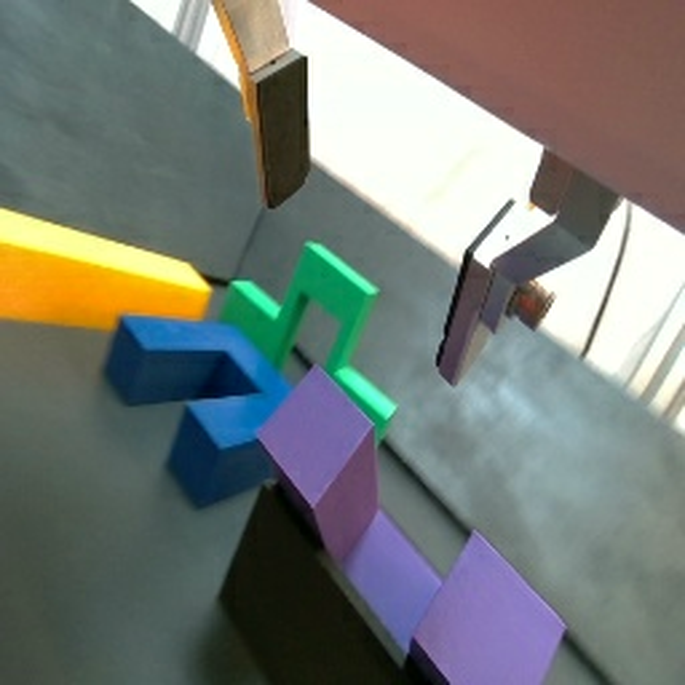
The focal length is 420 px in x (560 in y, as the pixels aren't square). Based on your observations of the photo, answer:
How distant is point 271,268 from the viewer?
513 mm

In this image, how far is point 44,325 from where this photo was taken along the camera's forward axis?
0.841 ft

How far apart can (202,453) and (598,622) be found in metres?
0.307

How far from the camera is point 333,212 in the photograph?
21.54 inches

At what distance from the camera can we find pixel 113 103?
0.386 m

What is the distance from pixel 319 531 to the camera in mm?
148

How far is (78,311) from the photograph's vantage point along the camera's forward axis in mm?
270

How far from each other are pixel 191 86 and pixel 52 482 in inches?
15.43

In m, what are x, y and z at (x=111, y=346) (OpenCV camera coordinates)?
(-0.135, 0.000, 0.252)

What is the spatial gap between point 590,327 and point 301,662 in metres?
0.505

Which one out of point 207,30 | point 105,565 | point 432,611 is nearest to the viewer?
point 432,611

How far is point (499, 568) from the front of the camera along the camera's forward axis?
120mm

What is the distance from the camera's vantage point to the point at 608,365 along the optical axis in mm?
501

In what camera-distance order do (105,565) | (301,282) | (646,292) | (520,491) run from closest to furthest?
(105,565) < (301,282) < (520,491) < (646,292)

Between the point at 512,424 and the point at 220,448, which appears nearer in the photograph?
the point at 220,448

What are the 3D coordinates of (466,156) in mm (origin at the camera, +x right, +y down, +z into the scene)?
(184, -197, 579)

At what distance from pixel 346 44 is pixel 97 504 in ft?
2.220

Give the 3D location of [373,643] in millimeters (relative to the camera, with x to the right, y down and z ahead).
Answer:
(13, 77, 143)

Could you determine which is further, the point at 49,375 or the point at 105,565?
the point at 49,375

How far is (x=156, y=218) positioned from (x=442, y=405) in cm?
31.4

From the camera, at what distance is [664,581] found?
32.2 cm

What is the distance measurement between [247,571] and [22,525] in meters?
0.086
